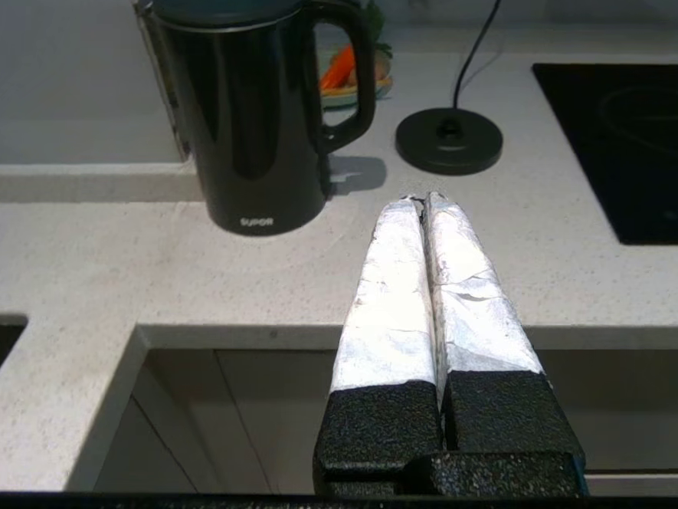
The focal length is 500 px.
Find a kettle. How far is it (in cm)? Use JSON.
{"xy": [237, 21], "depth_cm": 38.9}
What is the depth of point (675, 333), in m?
0.461
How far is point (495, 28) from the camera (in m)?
0.850
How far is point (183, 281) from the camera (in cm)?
48.6
